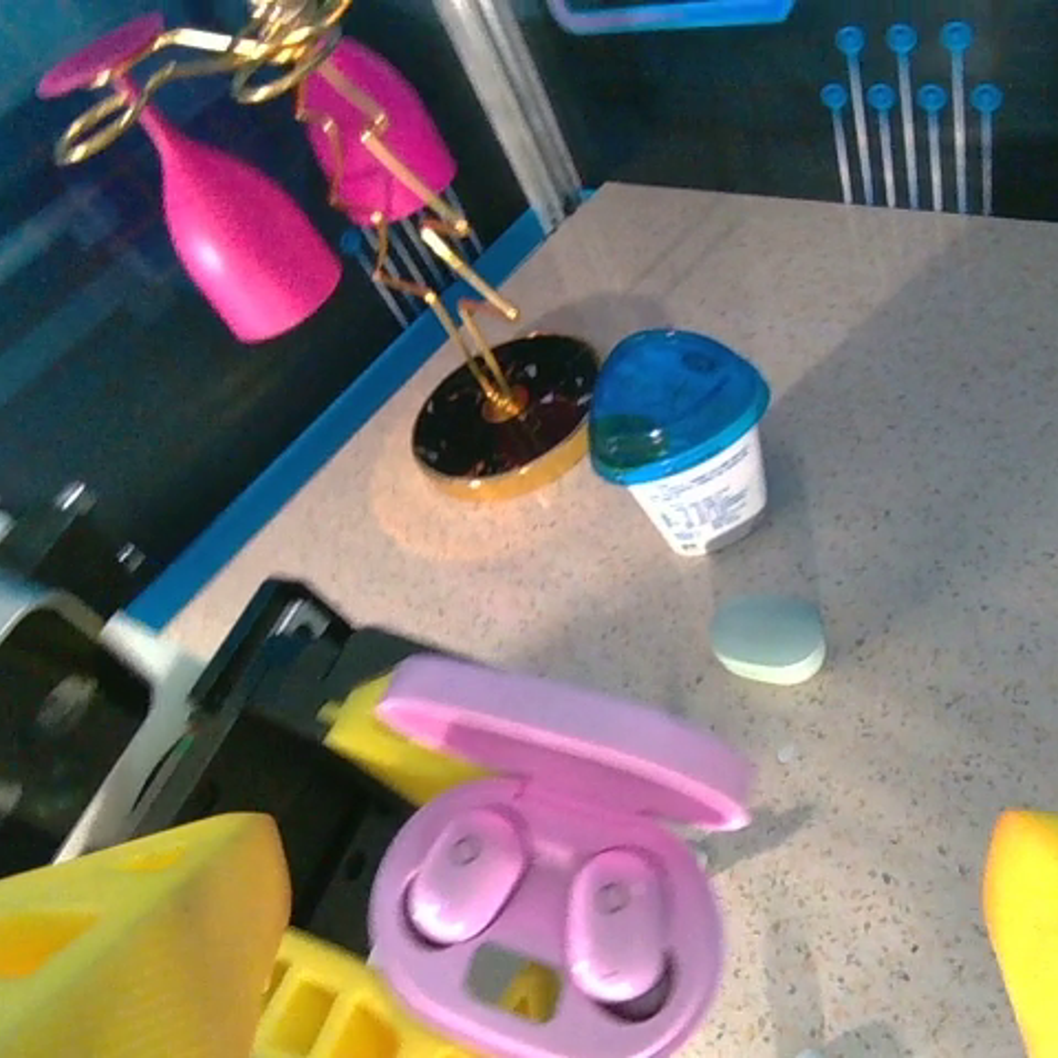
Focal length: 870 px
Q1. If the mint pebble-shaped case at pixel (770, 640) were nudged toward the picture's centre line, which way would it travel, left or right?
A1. left

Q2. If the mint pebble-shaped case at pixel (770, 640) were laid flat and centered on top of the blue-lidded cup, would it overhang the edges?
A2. no

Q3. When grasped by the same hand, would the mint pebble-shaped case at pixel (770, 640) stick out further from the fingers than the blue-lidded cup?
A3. no

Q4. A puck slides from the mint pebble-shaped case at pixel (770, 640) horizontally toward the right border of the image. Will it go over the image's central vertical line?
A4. no

